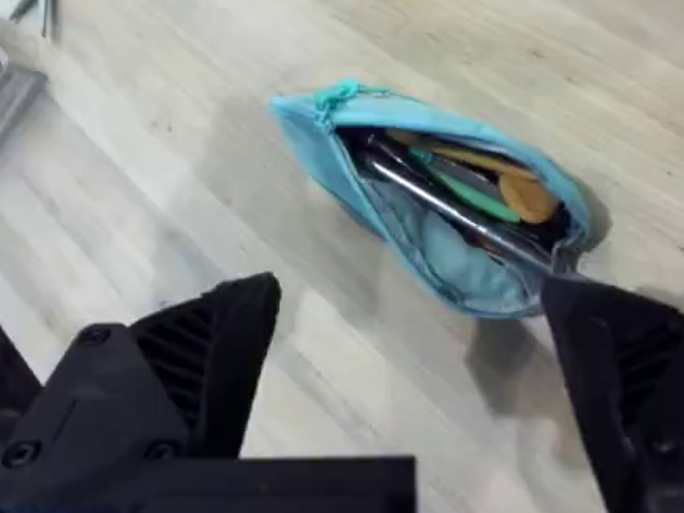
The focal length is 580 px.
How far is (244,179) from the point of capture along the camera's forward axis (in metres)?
0.51

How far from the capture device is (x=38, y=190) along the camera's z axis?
64.4cm

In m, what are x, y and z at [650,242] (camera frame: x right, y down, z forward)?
(0.191, -0.009, 0.341)

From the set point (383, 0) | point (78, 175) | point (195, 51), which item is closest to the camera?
point (383, 0)

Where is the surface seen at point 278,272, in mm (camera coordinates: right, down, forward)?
(-50, 13, 481)

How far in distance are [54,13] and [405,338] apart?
536 mm

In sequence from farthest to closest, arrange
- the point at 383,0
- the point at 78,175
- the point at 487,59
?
the point at 78,175 > the point at 383,0 > the point at 487,59

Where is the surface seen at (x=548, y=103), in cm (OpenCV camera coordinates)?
(14.1, -10.5, 37.9)

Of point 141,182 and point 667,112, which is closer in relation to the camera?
point 667,112

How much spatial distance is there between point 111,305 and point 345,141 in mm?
329

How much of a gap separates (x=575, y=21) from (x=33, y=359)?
1.941 feet

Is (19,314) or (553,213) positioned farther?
(19,314)

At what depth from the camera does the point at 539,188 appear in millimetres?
347

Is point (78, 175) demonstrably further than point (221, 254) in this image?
Yes

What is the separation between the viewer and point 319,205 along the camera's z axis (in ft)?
1.53

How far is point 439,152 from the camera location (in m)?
0.37

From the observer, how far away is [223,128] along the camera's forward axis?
20.64 inches

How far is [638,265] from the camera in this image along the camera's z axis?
0.34 meters

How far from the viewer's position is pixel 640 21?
35.3cm

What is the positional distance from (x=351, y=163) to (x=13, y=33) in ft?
1.77

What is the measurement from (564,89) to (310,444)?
32.1 centimetres

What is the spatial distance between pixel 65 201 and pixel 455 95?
42.1cm

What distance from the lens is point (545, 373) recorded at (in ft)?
1.21
